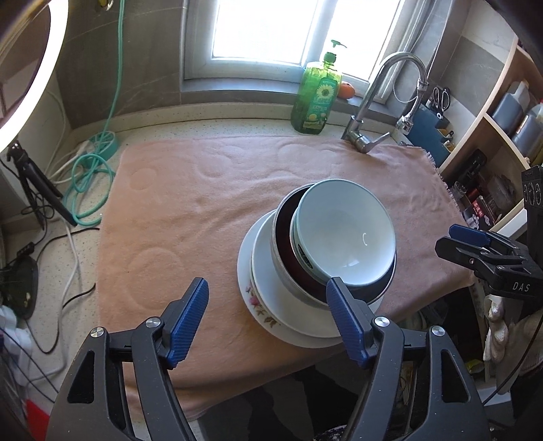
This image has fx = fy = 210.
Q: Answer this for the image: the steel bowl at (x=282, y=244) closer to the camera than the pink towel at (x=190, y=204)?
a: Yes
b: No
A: a
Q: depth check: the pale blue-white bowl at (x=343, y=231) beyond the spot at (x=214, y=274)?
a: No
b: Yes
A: a
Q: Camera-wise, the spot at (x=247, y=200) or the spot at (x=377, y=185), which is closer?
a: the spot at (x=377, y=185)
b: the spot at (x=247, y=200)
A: b
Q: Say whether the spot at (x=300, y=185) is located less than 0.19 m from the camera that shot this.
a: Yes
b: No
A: b
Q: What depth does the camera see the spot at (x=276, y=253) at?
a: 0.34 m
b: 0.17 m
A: b
